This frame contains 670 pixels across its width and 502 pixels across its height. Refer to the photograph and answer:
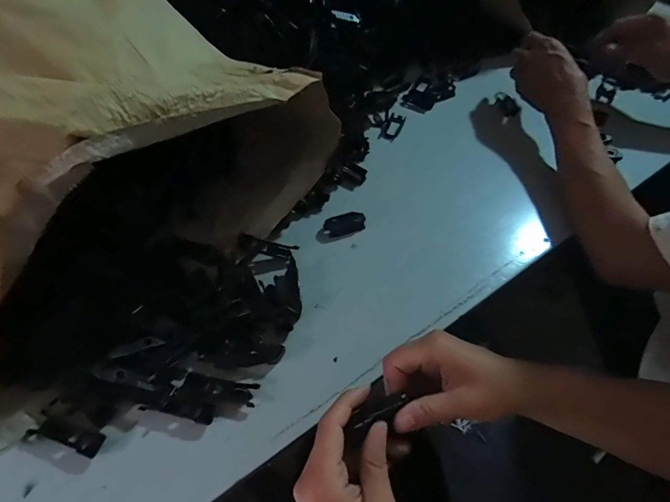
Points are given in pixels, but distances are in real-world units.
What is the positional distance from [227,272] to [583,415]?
1.121ft

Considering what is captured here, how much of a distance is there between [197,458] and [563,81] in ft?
1.95

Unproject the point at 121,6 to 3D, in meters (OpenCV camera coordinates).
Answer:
(-0.184, -0.210, 0.332)

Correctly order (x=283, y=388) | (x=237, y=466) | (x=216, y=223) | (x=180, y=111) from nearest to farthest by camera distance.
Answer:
(x=180, y=111) < (x=237, y=466) < (x=283, y=388) < (x=216, y=223)

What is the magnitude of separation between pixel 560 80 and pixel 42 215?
1.936ft

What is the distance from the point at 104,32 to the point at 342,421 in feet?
1.12

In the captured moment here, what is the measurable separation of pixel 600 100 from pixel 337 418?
65.2cm

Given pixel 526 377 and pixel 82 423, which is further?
pixel 82 423

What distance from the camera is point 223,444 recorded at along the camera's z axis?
33.2 centimetres

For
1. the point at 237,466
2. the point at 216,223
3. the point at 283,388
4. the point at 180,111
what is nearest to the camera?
the point at 180,111

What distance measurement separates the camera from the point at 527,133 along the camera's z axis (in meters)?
0.57

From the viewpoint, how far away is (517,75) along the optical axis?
1.839ft

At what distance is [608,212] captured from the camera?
41.3 centimetres

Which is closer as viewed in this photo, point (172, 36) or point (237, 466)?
point (237, 466)

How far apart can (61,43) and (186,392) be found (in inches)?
11.55

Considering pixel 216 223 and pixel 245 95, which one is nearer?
pixel 245 95

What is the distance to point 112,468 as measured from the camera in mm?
323

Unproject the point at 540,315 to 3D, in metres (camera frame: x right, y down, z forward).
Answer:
(0.361, 0.113, 0.680)

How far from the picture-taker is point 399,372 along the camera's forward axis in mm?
301

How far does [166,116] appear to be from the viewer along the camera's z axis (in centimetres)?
26.7

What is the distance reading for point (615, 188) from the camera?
1.392 ft

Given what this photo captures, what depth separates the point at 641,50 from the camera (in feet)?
1.76

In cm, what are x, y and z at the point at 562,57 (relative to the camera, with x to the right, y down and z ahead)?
(29.6, -25.2, 50.4)
